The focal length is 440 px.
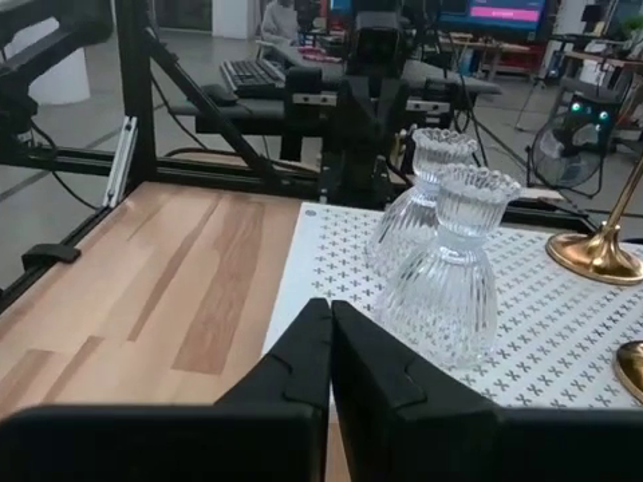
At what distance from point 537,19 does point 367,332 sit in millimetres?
946

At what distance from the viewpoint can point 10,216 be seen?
2.14m

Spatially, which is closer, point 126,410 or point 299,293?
point 126,410

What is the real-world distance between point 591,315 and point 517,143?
3762 millimetres

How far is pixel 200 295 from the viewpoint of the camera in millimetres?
454

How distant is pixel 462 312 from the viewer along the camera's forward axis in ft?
0.71

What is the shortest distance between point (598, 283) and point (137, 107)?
62.8 centimetres

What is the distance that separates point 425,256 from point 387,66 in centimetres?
30.2

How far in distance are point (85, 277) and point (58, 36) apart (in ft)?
1.46

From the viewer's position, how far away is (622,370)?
229 millimetres

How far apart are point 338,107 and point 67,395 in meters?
0.39

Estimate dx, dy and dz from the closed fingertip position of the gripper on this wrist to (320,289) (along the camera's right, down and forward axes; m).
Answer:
(-0.003, 0.010, 0.156)

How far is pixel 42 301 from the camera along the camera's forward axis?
16.22 inches

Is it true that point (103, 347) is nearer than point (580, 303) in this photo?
No

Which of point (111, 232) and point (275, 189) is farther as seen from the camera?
point (275, 189)

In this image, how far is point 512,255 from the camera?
33.3 centimetres

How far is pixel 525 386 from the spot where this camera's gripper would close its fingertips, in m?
0.15

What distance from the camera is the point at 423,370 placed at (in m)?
0.07

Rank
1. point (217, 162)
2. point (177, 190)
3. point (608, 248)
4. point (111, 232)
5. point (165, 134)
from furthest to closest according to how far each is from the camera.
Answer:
1. point (165, 134)
2. point (217, 162)
3. point (177, 190)
4. point (111, 232)
5. point (608, 248)

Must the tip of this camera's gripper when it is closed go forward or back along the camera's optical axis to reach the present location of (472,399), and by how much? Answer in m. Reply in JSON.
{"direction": "back", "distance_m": 0.049}

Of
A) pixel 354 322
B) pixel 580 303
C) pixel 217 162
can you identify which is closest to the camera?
pixel 354 322

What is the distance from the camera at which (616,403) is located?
8.42 inches

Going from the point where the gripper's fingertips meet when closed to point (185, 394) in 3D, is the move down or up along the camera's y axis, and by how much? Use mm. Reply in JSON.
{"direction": "down", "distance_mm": 105}

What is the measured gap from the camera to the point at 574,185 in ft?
10.96

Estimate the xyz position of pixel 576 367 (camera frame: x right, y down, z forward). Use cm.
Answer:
(13.1, 6.6, 23.3)

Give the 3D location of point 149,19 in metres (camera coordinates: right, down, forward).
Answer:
(-0.246, -0.316, 0.601)

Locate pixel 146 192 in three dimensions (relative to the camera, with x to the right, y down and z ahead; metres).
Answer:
(-0.273, -0.076, 0.659)
